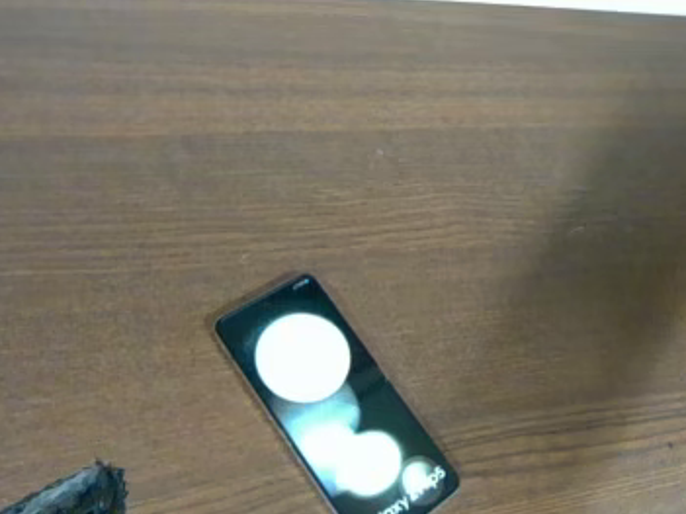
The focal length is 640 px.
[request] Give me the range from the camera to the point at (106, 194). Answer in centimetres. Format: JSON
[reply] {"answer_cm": 43.1}
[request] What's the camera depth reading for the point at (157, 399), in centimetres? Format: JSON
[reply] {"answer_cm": 37.1}
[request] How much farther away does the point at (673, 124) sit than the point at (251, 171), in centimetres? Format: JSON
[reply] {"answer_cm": 9.9}
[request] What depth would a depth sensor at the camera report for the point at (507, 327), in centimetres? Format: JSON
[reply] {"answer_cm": 42.6}
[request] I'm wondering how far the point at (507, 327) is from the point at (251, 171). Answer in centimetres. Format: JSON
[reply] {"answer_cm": 20.8}
